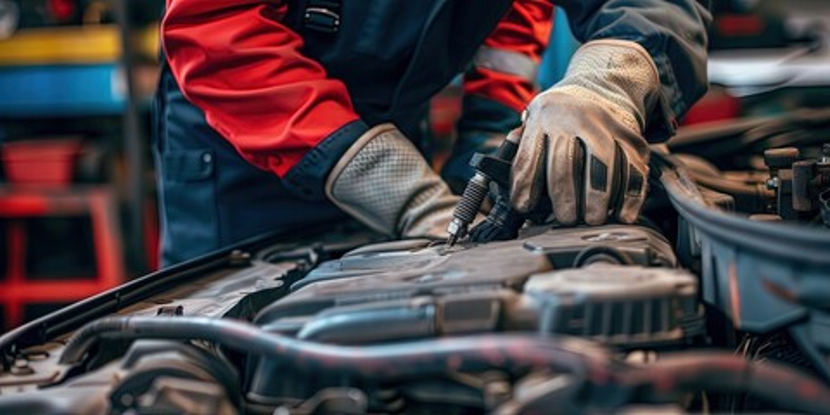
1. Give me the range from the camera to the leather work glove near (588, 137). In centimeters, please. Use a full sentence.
The distance between the lens and the leather work glove near (588, 137) is 170.0 centimeters.
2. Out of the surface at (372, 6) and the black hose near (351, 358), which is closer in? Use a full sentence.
Looking at the surface at (372, 6) and the black hose near (351, 358), what sits nearer the lens is the black hose near (351, 358).
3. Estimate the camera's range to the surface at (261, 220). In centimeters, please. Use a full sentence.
The range from the camera to the surface at (261, 220) is 217.1 centimeters.
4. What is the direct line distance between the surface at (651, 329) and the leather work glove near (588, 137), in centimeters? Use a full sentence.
In the real scene, the surface at (651, 329) and the leather work glove near (588, 137) are separated by 40.3 centimeters, point to point.
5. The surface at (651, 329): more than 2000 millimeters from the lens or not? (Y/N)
N
